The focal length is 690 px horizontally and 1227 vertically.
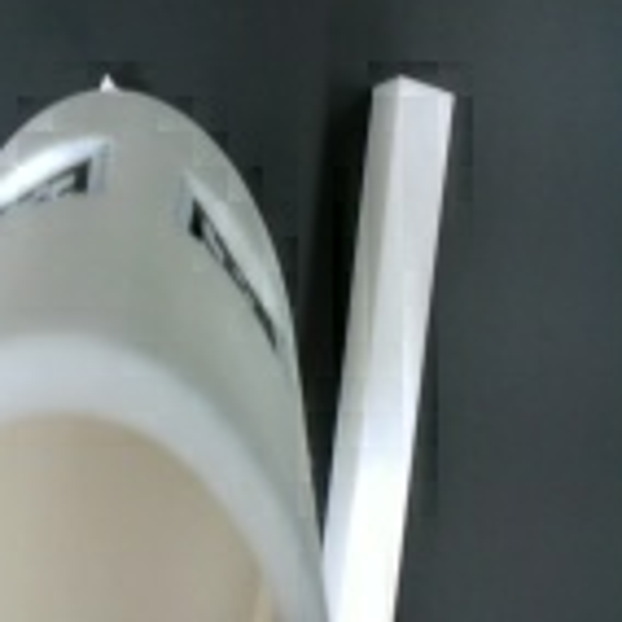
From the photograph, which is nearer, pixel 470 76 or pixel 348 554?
pixel 348 554

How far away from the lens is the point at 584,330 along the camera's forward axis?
303mm

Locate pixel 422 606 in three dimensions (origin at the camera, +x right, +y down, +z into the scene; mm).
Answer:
(47, 70, 293)

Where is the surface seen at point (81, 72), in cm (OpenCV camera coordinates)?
(-8.4, -4.9, 25.0)

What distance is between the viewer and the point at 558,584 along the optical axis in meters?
0.307

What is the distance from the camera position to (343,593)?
0.251 metres

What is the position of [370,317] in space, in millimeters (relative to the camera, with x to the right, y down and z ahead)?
(21, 1, 253)

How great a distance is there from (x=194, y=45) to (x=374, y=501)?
4.57 inches

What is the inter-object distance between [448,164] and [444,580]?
9.8 cm

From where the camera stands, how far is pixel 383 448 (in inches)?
9.84

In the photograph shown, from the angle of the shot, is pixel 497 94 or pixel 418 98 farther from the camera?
pixel 497 94

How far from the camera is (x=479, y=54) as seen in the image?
0.935 ft

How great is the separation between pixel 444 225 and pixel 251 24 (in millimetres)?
90

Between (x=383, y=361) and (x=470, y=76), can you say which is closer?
(x=383, y=361)

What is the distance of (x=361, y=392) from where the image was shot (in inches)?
9.99

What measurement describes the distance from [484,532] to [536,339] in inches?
2.00

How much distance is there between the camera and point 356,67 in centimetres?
27.3

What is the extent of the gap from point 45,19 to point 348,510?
5.84 inches

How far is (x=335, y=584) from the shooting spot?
260 millimetres

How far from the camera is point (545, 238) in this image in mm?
296
